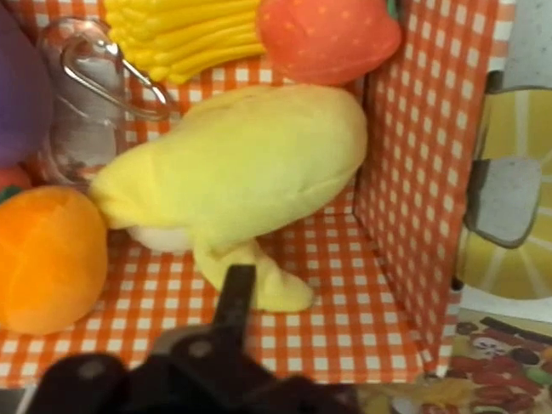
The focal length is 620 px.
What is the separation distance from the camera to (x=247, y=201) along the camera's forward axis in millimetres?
247

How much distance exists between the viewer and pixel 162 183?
0.835ft

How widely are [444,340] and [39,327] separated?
6.33 inches

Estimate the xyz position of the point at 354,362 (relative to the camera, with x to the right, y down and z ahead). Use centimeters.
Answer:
(3.2, 6.4, 25.4)

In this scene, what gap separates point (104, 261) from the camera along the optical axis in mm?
267

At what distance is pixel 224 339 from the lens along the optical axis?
0.120 meters

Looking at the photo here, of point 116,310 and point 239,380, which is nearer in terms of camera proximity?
point 239,380

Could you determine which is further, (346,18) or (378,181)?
(378,181)

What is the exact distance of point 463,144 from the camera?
20.8cm

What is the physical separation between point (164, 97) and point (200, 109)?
22mm

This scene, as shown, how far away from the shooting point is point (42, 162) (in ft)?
0.964

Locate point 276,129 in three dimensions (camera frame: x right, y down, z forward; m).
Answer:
(0.000, -0.030, 0.241)

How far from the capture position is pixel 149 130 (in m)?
0.293

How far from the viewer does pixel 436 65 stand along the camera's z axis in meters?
0.218

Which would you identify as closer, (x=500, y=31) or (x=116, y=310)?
(x=500, y=31)

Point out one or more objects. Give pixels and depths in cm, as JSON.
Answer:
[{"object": "checked fruit box", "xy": [433, 115], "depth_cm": 22.5}, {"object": "yellow plush toy", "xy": [242, 160], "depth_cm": 24.2}, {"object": "red strawberry", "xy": [326, 18], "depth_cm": 22.1}]

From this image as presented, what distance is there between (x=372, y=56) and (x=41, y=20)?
0.142 meters

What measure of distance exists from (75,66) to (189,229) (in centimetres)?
8.7
